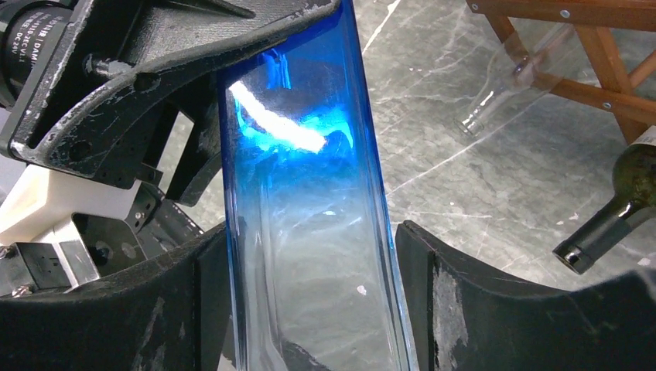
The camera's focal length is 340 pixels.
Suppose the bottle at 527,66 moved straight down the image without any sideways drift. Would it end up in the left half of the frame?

no

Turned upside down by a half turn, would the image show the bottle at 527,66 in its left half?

yes

